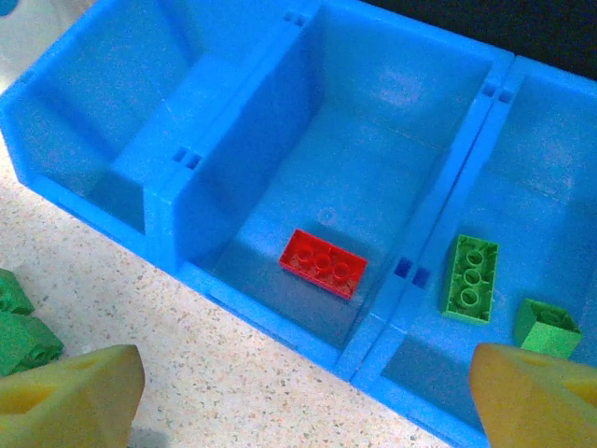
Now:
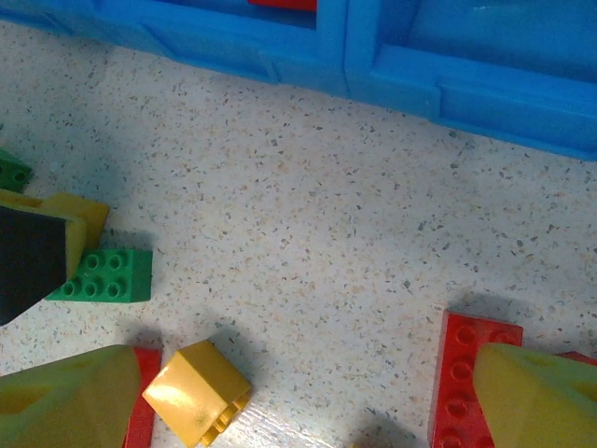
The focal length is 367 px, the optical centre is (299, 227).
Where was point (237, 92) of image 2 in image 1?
[260, 332]
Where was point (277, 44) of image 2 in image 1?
[309, 351]
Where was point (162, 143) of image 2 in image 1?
[190, 357]
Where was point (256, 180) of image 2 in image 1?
[264, 412]
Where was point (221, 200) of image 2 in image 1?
[231, 422]
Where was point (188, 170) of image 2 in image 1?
[208, 387]
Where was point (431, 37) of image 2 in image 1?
[408, 334]
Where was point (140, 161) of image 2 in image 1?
[168, 367]
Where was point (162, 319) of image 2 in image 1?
out of view
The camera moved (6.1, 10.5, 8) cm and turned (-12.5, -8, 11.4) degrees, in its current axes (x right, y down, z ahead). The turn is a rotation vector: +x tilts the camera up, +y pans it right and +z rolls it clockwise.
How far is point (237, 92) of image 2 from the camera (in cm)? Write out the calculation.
Same point in image 1: (260, 332)
Lens distortion: small
Without the rotation = (260, 332) rotated by (12.5, 8, -11.4) degrees = (325, 250)
Parallax in y = 250 - 92 = 158 px
Pixels from centre = 250 - 227 = 23 px
Depth = (focal length · move down - pixels from centre · move ahead) / parallax = (367 · 10.5 - 23 · 8) / 158 = (3853.5 - 184) / 158 = 3669.5 / 158 = 23.2 cm
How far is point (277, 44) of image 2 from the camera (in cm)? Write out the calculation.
Same point in image 1: (309, 351)
Lens distortion: small
Without the rotation = (309, 351) rotated by (12.5, 8, -11.4) degrees = (375, 259)
Parallax in y = 259 - 44 = 215 px
Pixels from centre = 259 - 227 = 32 px
Depth = (focal length · move down - pixels from centre · move ahead) / parallax = (367 · 10.5 - 32 · 8) / 215 = (3853.5 - 256) / 215 = 3597.5 / 215 = 16.7 cm
